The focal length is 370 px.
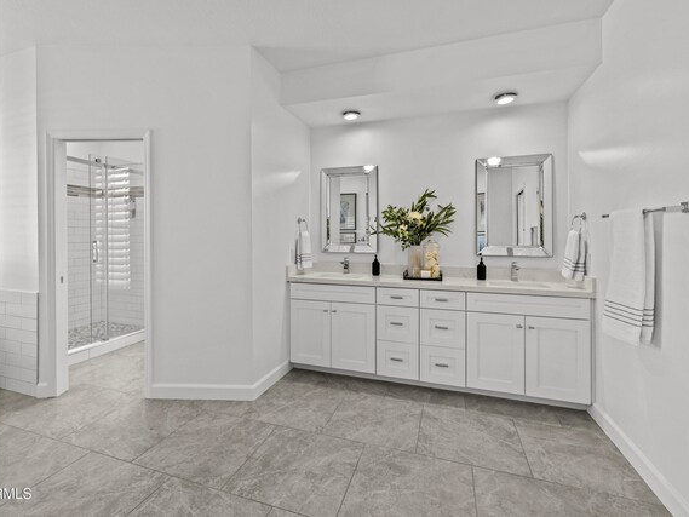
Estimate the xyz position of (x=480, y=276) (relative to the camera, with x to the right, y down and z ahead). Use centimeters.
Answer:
(117, 16, 322)

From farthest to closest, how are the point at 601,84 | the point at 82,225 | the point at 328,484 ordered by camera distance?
the point at 82,225
the point at 601,84
the point at 328,484

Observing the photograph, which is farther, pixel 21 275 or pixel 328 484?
pixel 21 275

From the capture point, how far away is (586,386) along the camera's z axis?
2566 millimetres

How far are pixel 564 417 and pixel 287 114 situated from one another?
323 cm

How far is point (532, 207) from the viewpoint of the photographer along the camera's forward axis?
10.5ft

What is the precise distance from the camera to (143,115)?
2680 millimetres

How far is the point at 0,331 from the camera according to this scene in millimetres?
2826

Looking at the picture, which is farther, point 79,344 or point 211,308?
point 79,344

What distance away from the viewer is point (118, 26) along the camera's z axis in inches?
96.5

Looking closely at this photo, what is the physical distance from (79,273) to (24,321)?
1.61 meters

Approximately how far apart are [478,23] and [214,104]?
1.94m

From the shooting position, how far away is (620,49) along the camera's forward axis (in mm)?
2196

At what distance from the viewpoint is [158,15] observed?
2.36m

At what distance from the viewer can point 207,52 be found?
2.70 meters

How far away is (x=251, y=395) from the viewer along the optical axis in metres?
2.75

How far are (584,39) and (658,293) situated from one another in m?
1.74

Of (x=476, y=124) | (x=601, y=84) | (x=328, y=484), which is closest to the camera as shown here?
(x=328, y=484)

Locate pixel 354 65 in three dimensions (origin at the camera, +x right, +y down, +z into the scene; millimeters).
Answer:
(76, -1566, 2985)

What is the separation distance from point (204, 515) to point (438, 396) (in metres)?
1.87

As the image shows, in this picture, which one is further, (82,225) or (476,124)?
(82,225)

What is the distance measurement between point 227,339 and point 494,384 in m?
2.04

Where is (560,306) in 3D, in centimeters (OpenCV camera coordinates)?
(150, 34, 260)
